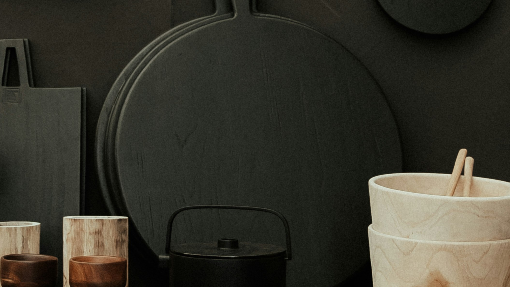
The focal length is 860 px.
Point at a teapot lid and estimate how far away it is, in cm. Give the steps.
Location: (229, 249)
Endpoints: (170, 249), (285, 250)
Apparent size = √((285 − 170)² + (250 − 249)²) = 115 px
Physical size ≈ 17.3 cm
Distance from the camera = focal length × physical size / apparent size = 860 × 17.3 / 115 = 129.4 cm
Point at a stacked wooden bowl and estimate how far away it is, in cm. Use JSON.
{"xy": [444, 248], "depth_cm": 121.6}
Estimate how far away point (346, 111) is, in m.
1.563
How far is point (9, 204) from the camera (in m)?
1.576
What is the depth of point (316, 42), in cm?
156.8
